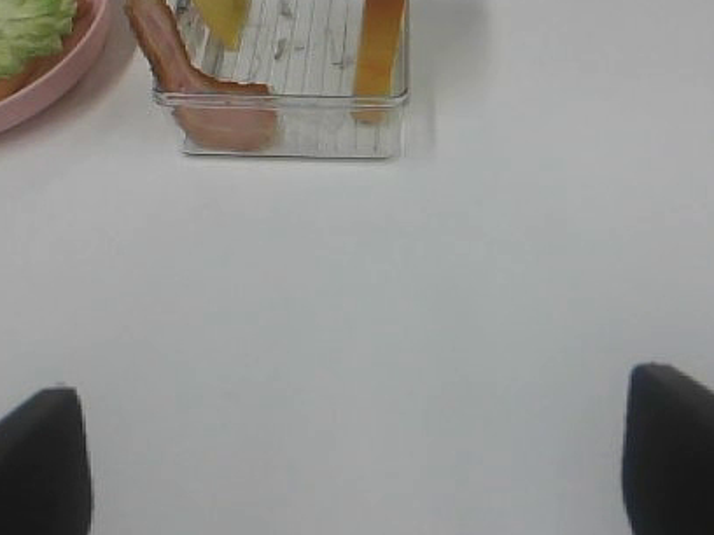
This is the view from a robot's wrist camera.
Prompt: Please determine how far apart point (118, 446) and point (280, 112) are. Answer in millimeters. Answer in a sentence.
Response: Point (118, 446) and point (280, 112) sit about 181 millimeters from each other.

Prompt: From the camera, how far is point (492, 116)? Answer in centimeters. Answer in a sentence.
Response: In camera coordinates, point (492, 116) has a depth of 49.2 centimeters.

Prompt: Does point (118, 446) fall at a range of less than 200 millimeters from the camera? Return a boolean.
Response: false

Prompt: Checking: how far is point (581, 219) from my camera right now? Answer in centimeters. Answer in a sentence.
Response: From where the picture was taken, point (581, 219) is about 44.8 centimeters away.

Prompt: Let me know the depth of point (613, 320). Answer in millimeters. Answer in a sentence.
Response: In this image, the depth of point (613, 320) is roughly 413 millimeters.

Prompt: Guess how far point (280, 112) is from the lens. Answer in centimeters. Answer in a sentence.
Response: The z-distance from the camera to point (280, 112) is 44.6 centimeters.

